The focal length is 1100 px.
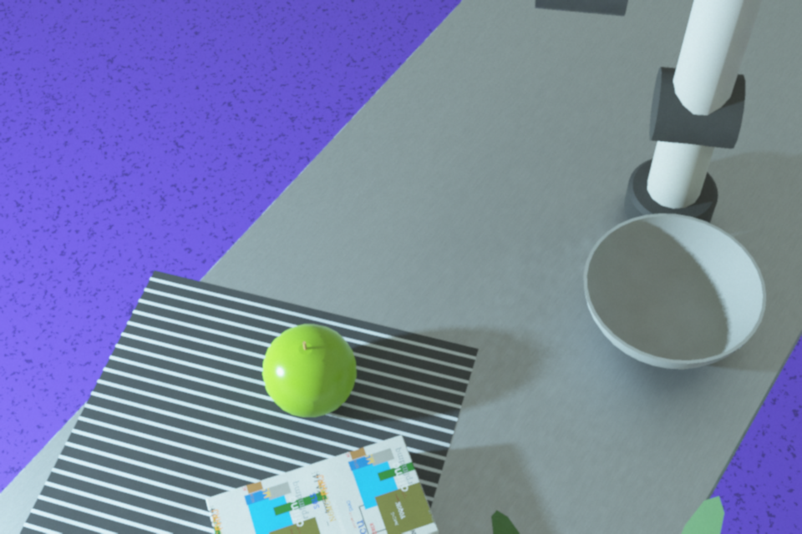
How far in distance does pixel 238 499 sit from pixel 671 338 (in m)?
0.411

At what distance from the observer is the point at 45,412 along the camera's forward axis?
1836mm

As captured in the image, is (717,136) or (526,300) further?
(526,300)

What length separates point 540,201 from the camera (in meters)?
1.100

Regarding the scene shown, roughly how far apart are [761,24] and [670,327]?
425 mm

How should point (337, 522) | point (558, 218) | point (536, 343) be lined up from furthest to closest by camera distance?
1. point (558, 218)
2. point (536, 343)
3. point (337, 522)

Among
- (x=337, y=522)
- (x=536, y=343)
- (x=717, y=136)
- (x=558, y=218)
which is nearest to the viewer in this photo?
(x=337, y=522)

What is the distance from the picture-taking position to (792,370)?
1.842 metres

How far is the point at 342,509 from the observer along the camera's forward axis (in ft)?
2.893

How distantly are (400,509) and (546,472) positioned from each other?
0.449 ft

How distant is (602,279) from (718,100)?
0.194 meters

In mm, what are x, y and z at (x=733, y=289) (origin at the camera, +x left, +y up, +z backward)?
(-303, -21, -1006)

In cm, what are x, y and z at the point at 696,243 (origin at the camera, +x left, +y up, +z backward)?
(-27.4, 2.2, -102.5)

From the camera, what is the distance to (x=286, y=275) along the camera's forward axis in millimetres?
1058

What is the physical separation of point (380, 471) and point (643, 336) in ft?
0.915

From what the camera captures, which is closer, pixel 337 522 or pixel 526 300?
pixel 337 522

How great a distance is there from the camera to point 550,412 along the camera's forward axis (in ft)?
3.174

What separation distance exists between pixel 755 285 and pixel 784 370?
3.063 ft

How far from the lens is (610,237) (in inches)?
39.79

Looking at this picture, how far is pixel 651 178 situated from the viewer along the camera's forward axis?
41.10 inches

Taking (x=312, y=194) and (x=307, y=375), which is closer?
(x=307, y=375)

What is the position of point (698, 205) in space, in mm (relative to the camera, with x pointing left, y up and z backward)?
(-283, 58, -1048)

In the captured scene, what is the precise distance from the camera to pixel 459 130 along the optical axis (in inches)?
45.51
